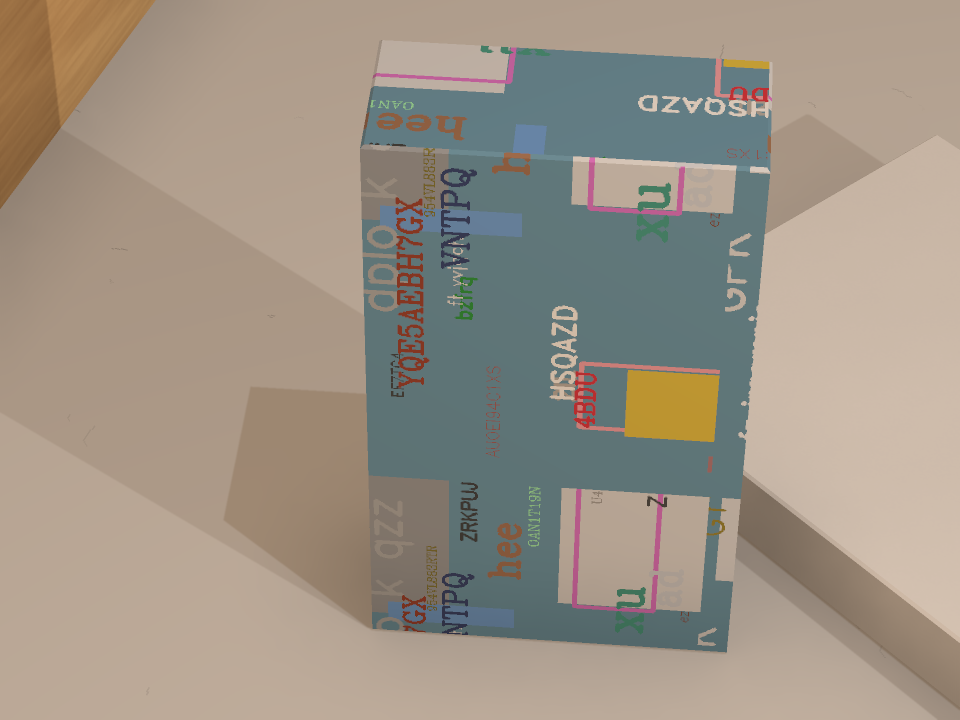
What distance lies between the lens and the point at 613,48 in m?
0.987

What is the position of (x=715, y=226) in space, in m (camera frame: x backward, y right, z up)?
(-0.697, 0.054, 0.030)

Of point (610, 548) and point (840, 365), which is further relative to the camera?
point (840, 365)

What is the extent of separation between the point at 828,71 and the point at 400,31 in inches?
5.47

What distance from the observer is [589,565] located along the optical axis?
0.776 m

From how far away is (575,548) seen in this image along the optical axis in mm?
772

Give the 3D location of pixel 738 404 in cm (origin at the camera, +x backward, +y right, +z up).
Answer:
(-73.4, 6.2, -1.1)

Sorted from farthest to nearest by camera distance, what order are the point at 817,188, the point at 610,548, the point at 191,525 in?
1. the point at 817,188
2. the point at 191,525
3. the point at 610,548

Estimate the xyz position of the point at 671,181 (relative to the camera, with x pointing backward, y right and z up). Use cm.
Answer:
(-68.9, 4.3, 4.0)

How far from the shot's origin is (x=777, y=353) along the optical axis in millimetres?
845

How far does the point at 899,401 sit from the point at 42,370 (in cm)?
24.3

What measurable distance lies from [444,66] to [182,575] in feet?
0.580

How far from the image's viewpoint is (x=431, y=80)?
70.8 cm

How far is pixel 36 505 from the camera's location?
2.733ft

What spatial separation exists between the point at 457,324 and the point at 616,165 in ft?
0.205

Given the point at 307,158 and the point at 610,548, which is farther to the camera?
the point at 307,158

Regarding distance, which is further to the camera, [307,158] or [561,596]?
[307,158]

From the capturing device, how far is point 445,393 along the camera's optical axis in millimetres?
740

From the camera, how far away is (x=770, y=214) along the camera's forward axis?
926 mm

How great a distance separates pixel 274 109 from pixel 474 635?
232 millimetres

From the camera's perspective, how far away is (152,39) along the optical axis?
0.989m

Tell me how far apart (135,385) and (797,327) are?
188mm

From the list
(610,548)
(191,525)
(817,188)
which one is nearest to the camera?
(610,548)
